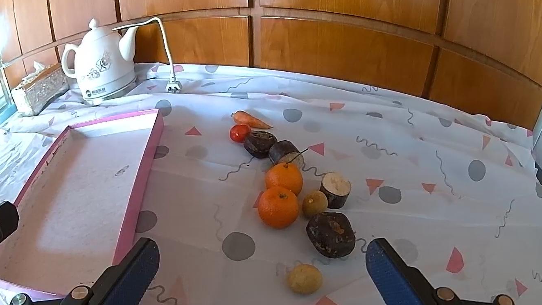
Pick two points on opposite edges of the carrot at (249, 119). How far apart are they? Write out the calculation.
True size ≈ 5.8 cm
Edges: (232, 115), (268, 124)
Size in the image = √((268 − 232)² + (124 − 115)²) = 37 px
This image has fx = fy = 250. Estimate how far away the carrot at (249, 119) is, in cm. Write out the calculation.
Distance = focal length × true size ÷ size in the image = 250 × 5.8 ÷ 37 = 39.2 cm
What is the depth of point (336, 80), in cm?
48.2
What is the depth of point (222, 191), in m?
0.28
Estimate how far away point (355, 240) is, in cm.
21.1
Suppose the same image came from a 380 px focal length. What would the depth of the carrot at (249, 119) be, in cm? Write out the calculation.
Distance = focal length × true size ÷ size in the image = 380 × 5.8 ÷ 37 = 59.6 cm
